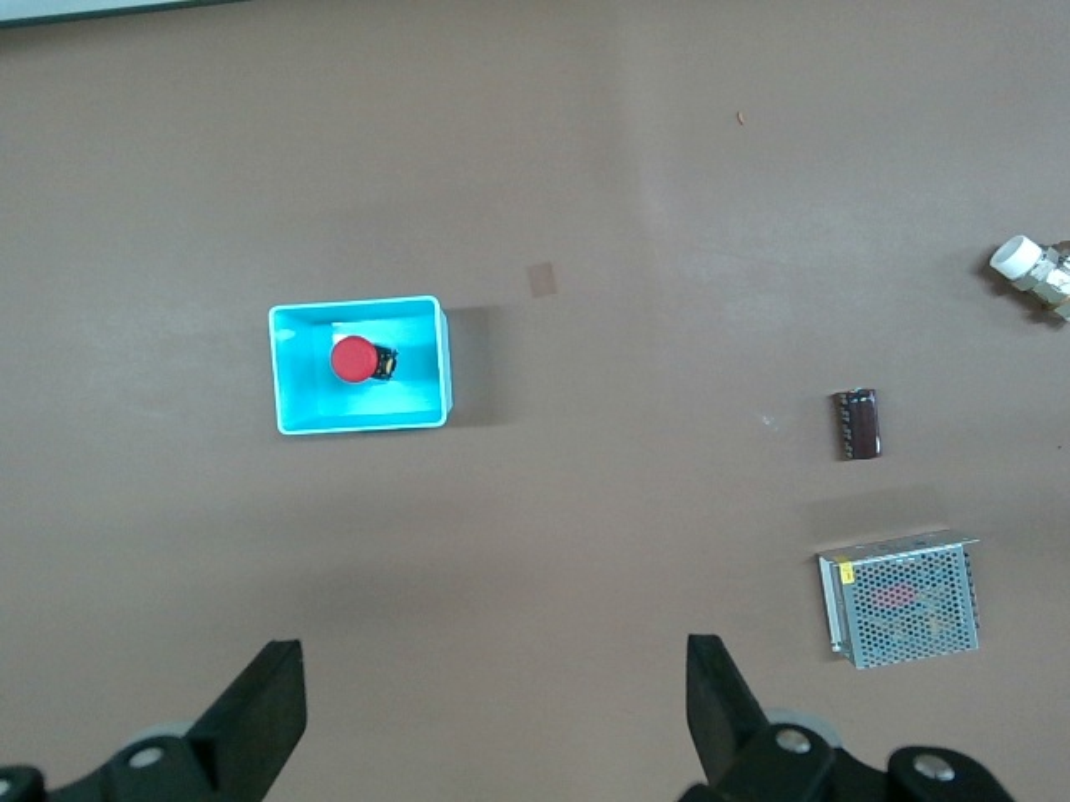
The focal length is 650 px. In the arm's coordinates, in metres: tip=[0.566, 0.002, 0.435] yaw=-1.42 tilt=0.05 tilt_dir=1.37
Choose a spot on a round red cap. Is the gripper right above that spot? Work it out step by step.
Round red cap: pixel (355, 358)
Where the gripper would land: (554, 441)
Offset right in the image ≈ -0.159 m
Offset up in the image ≈ 0.080 m
Image right, in the arm's axes = (cos(yaw), sin(yaw)) = (cos(-1.42), sin(-1.42)) = (0.150, -0.989)
Image up, in the arm's axes = (-sin(yaw), cos(yaw)) = (0.989, 0.150)
Move = offset right × image right + offset up × image up = -0.159 × (0.150, -0.989) + 0.080 × (0.989, 0.150) = (0.055, 0.169) m
New position = tip + move = (0.566, 0.002) + (0.055, 0.169) = (0.621, 0.171) m
Distance to move = √(0.055² + 0.169²) = 0.178 m
Lined up (within 0.02 m)? 0.178 ≥ 0.02, so no
